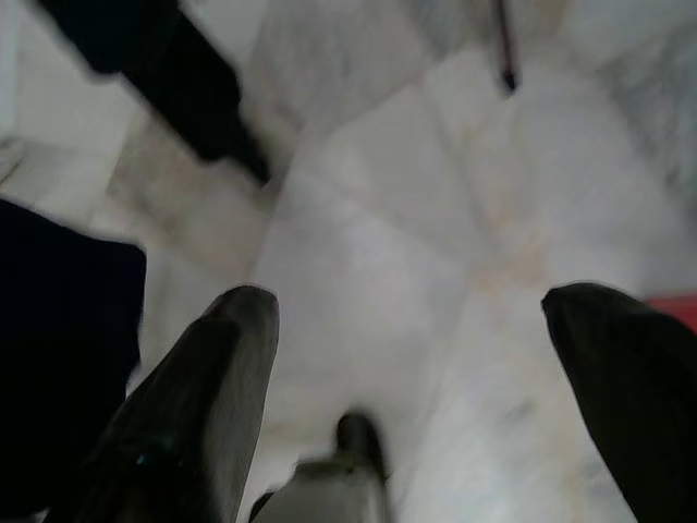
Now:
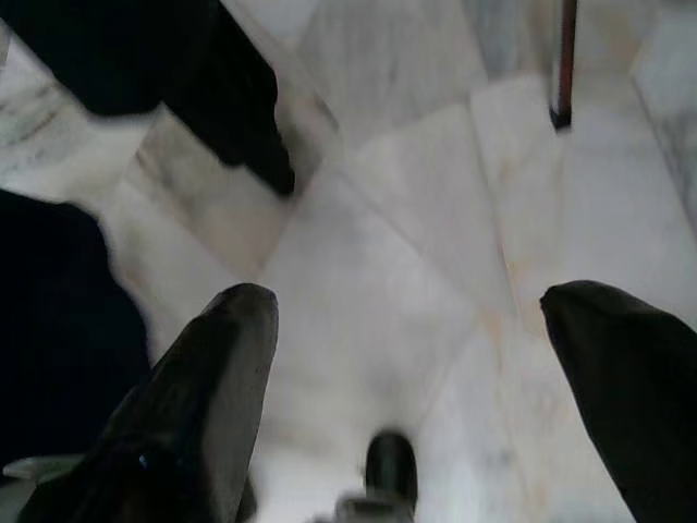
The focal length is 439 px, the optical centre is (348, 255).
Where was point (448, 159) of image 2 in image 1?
[411, 137]
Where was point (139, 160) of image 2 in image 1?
[110, 193]
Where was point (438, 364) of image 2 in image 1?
[439, 333]
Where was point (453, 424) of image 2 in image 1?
[465, 388]
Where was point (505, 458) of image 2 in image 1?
[525, 408]
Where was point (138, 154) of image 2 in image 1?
[111, 186]
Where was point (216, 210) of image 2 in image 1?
[197, 226]
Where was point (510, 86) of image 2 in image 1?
[456, 60]
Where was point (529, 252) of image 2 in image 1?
[505, 209]
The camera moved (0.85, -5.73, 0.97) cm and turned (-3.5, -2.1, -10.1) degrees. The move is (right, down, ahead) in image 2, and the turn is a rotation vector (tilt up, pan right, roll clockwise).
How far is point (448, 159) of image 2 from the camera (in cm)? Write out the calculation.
Same point in image 1: (411, 137)
Lens distortion: small
Corrected for the turn = (411, 137) rotated by (3.5, 2.1, 10.1) degrees = (451, 122)
Disparity in y = 122 - 159 = -37 px
Pixels from centre = 122 - 255 = -133 px
Depth = (focal length × move down - pixels from centre × move ahead) / disparity = (439 × (-5.73) - (-133) × 0.97) / (-37) = (-2515.47 - (-129.01)) / (-37) = -2386.46 / (-37) = 64.5 cm
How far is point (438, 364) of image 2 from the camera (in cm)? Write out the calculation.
Same point in image 1: (439, 333)
Lens distortion: small
Corrected for the turn = (439, 333) rotated by (3.5, 2.1, 10.1) degrees = (442, 322)
Disparity in y = 322 - 364 = -42 px
Pixels from centre = 322 - 255 = 67 px
Depth = (focal length × move down - pixels from centre × move ahead) / disparity = (439 × (-5.73) - 67 × 0.97) / (-42) = (-2515.47 - 64.99) / (-42) = -2580.46 / (-42) = 61.4 cm
